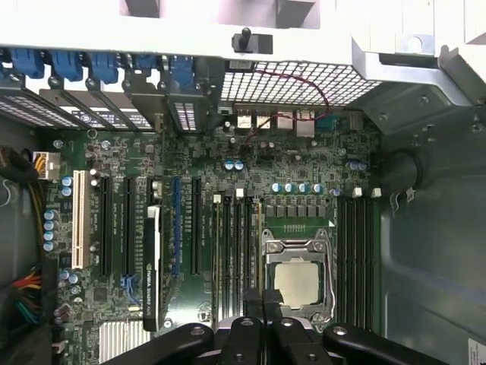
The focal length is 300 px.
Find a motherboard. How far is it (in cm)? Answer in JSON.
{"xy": [168, 222], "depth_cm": 22.9}
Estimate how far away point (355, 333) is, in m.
0.105
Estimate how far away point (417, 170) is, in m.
0.256
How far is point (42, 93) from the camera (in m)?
0.179
